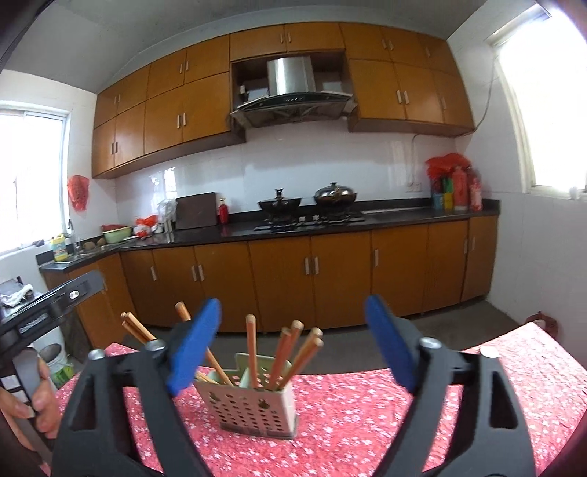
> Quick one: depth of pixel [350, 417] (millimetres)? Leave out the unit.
278
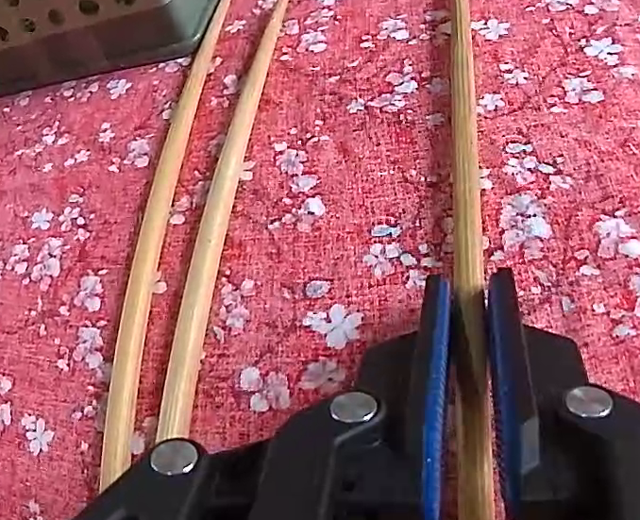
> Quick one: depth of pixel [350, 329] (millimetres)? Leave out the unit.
135
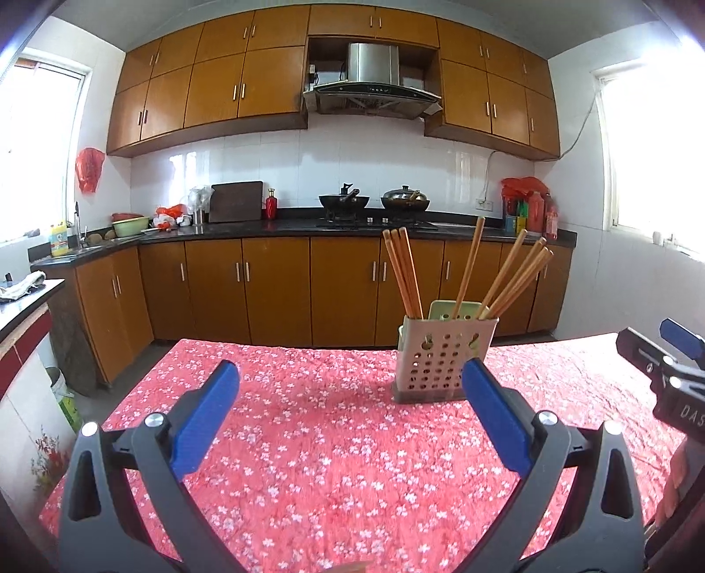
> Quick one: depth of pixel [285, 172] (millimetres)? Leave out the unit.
1783
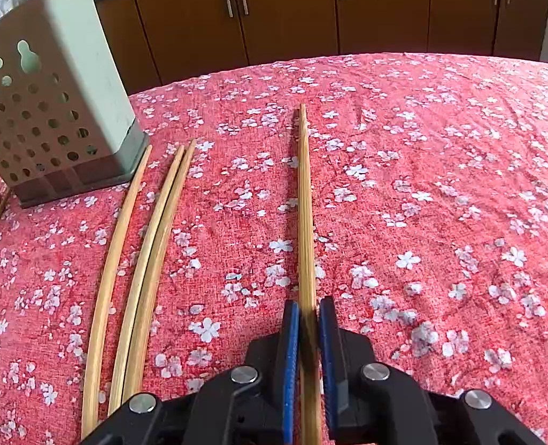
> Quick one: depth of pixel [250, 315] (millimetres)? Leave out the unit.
132
